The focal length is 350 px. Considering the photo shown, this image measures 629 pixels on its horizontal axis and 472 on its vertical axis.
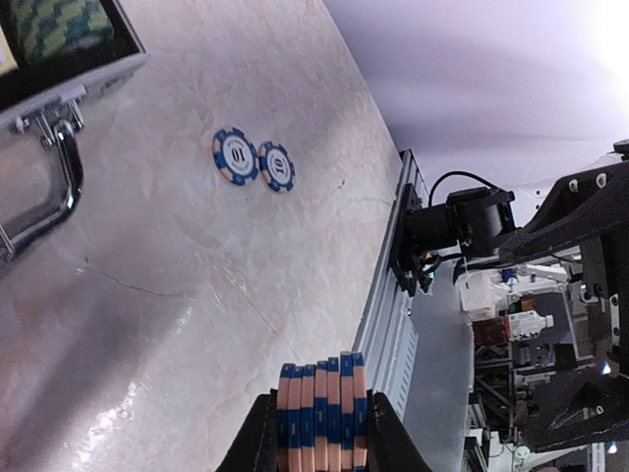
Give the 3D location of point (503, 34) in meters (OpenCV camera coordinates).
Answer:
(0.300, -0.322, 0.434)

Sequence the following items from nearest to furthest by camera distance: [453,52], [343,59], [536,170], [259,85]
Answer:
[259,85]
[343,59]
[453,52]
[536,170]

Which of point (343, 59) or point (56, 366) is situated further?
point (343, 59)

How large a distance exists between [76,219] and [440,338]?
553mm

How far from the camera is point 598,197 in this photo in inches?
4.27

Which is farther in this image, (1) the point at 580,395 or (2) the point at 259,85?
(2) the point at 259,85

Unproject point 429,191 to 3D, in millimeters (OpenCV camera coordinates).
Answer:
(229, -90, 668)

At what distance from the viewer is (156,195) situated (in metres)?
0.161

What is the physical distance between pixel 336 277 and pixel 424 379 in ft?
0.807

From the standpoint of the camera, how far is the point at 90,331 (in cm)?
11.7

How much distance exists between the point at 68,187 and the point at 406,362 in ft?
1.248

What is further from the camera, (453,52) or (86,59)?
(453,52)

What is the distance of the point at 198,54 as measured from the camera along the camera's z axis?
20.3cm

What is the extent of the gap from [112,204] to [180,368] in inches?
3.28

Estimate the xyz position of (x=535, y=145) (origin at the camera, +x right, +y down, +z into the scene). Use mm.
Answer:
(400, -166, 532)

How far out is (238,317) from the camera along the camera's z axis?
191mm

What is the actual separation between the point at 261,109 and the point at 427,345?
387 millimetres

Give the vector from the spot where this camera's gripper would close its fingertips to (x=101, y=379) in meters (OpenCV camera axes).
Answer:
(-0.089, 0.008, 0.021)

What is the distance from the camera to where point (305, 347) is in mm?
237

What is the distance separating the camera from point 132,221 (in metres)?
0.146

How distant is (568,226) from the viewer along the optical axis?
11.1 cm

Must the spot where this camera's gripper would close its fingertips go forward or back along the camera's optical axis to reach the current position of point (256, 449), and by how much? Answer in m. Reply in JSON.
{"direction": "back", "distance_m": 0.032}

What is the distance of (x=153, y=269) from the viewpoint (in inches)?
5.96

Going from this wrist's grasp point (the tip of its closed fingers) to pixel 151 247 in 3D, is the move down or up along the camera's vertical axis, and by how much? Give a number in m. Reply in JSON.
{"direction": "up", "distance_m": 0.045}

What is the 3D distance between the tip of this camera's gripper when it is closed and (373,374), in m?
0.243

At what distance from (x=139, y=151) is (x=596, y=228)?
0.210 meters

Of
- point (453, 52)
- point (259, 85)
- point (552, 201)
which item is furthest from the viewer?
point (453, 52)
